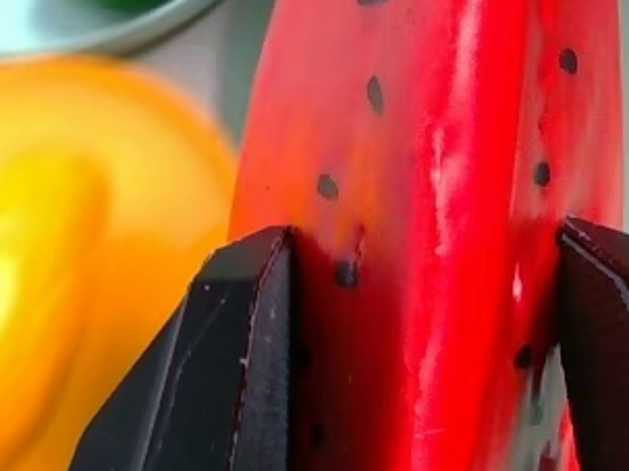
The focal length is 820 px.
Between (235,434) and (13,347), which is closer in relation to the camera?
(235,434)

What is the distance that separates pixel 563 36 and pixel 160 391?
58 mm

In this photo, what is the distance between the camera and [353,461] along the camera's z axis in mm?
82

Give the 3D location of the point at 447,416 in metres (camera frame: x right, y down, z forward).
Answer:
(0.012, 0.016, 0.075)

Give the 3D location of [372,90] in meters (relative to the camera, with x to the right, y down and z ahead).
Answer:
(0.006, -0.016, 0.087)

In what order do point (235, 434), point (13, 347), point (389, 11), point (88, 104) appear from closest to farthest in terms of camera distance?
point (235, 434)
point (389, 11)
point (13, 347)
point (88, 104)

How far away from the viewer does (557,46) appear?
0.291ft

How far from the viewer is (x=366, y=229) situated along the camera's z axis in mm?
84

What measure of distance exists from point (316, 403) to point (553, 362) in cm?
2.8

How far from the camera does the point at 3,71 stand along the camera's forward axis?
0.300 metres

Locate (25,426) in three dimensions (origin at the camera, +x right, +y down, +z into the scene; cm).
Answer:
(-7.8, 5.2, 22.9)

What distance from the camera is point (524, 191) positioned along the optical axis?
0.081 meters

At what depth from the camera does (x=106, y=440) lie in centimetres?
6.8

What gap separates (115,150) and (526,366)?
0.708ft

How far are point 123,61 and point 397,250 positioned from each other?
0.252 metres

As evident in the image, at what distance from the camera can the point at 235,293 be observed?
0.078 meters

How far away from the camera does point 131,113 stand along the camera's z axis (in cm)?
28.2

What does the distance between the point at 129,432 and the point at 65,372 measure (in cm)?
17.9

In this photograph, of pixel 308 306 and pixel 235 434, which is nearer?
pixel 235 434

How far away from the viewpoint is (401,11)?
0.084m

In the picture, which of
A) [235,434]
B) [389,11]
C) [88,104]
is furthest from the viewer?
[88,104]
